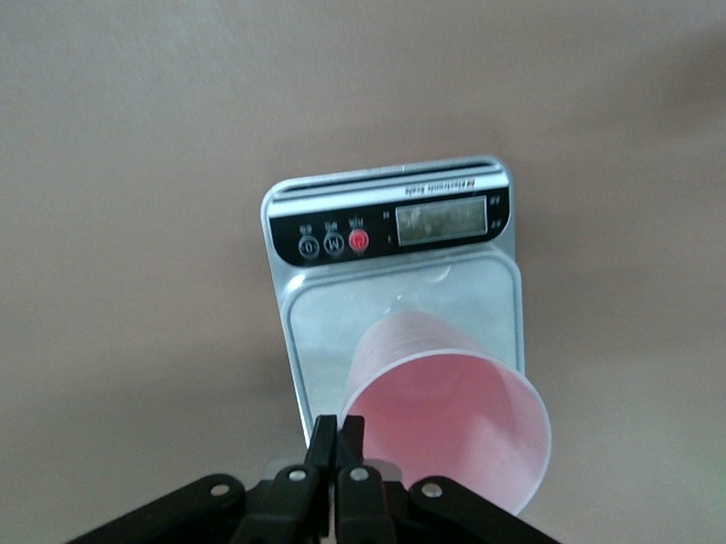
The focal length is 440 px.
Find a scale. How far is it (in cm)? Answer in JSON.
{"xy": [366, 244], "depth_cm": 25.7}
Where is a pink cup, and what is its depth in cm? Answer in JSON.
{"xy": [449, 413], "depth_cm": 23.6}
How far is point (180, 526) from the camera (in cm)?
9.6
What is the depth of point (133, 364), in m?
0.282
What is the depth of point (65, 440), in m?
0.292
